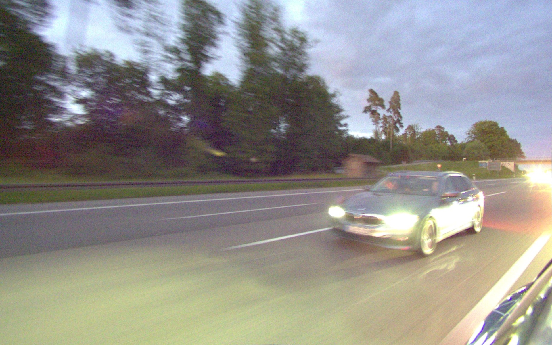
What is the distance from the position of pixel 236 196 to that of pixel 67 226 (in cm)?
857

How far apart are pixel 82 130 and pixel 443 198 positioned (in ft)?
222

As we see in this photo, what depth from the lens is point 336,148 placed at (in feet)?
174

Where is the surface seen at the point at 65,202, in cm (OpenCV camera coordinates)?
(-871, 135, 1201)

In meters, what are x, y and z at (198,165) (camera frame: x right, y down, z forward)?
(-7.74, -0.39, 29.96)

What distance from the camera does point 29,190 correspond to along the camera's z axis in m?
11.8

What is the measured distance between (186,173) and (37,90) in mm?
31108

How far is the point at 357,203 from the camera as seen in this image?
5.77 meters

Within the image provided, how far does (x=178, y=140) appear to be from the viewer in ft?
208

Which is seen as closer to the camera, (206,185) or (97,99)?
(206,185)

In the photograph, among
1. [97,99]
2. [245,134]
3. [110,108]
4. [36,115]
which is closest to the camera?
[245,134]

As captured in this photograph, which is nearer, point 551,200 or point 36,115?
point 551,200

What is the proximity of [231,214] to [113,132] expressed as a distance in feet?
200

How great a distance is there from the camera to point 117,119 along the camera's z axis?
211 feet

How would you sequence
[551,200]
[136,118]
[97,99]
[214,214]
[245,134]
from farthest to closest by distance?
[136,118]
[97,99]
[245,134]
[551,200]
[214,214]

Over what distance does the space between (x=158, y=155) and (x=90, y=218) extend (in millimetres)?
30820

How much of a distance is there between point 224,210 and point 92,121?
5808cm

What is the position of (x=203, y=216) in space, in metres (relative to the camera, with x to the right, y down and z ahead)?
(-2.12, 1.41, 8.79)

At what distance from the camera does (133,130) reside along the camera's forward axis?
61607mm

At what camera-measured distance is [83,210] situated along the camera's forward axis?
978 centimetres

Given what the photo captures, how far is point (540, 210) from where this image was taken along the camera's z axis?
10743 mm

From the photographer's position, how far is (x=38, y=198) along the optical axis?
12072 mm

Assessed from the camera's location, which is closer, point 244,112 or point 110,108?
point 244,112
